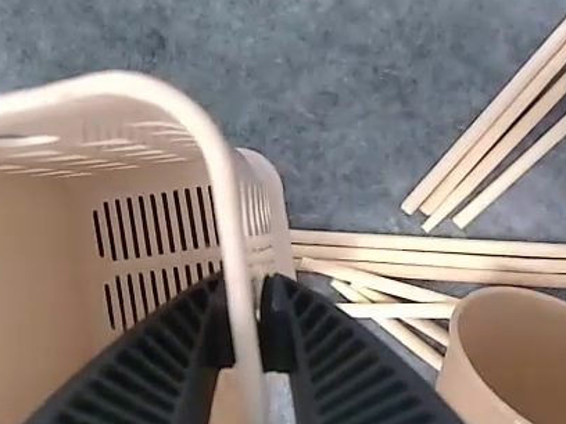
Input: Find the real distance, not the image one, between the spot at (559,215) and the spot at (434,79). I need it in cm. A rough figure will do. Answer in a sentence.
Output: A string stretched from the spot at (559,215) to the spot at (434,79) would measure 7 centimetres.
Input: If I'm looking through this camera, how far away is the spot at (361,269)? I need it in cm. A rough figure will do. Answer in a sentence.
Output: The camera sees the spot at (361,269) at a depth of 25 centimetres.
Input: i need the depth for the spot at (287,110)
I need it in cm. A rough figure will do. Answer in a sentence.
Output: The spot at (287,110) is at a depth of 24 centimetres.
Input: How far apart are the spot at (470,83) and the spot at (520,223) in real space, point to point? I need it in cm. A rough figure will do. Answer in a sentence.
Output: In the real scene, the spot at (470,83) and the spot at (520,223) are separated by 6 centimetres, point to point.
